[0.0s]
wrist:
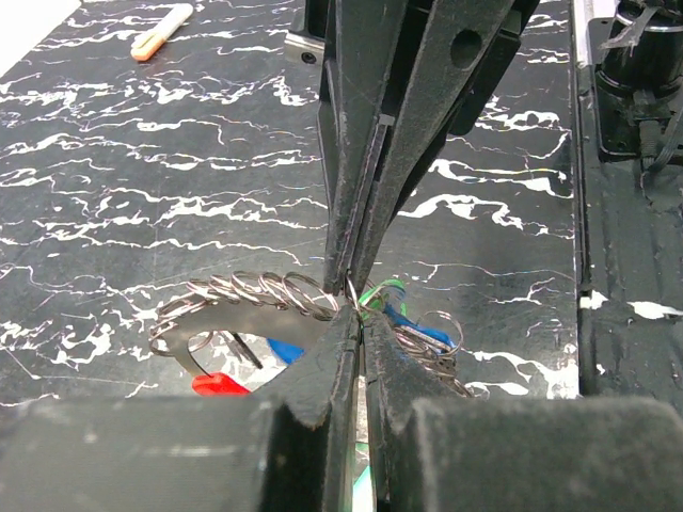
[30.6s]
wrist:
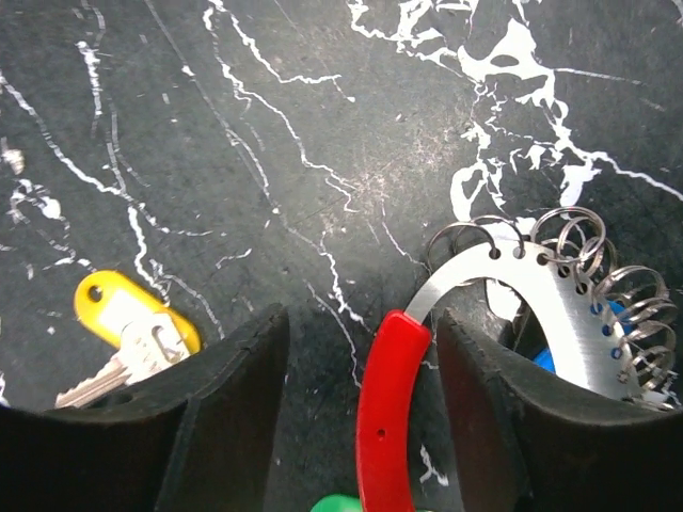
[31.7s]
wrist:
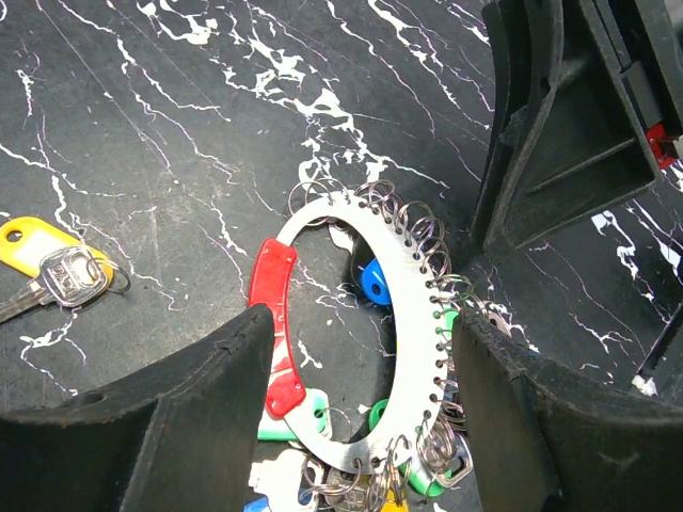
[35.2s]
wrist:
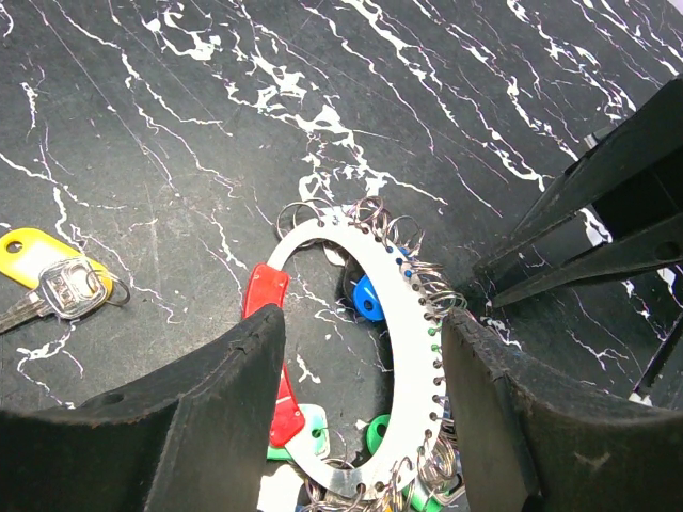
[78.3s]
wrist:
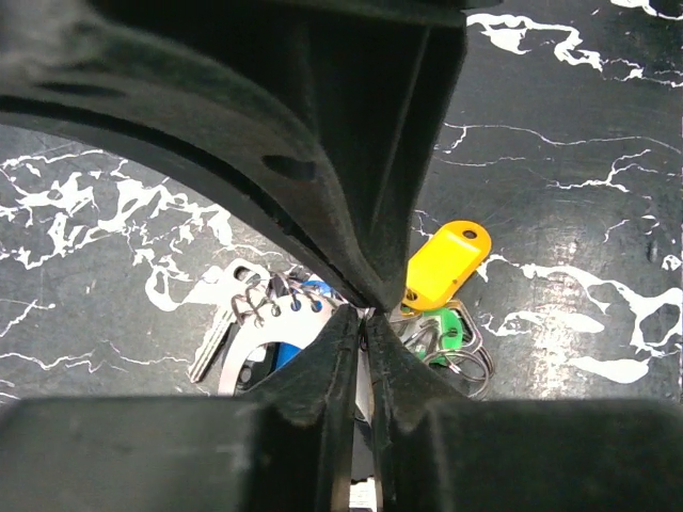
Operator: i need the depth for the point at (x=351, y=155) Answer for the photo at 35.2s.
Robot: Around 10.8 in.
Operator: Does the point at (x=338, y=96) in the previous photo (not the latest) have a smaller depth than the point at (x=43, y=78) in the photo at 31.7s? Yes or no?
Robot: No.
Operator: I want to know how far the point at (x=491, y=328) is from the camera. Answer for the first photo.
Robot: Around 11.1 in.
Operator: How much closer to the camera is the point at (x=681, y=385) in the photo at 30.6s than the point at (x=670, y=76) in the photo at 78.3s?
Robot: 1.6 in.
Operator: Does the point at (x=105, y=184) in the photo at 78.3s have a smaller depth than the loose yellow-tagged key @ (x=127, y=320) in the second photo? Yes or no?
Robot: No.
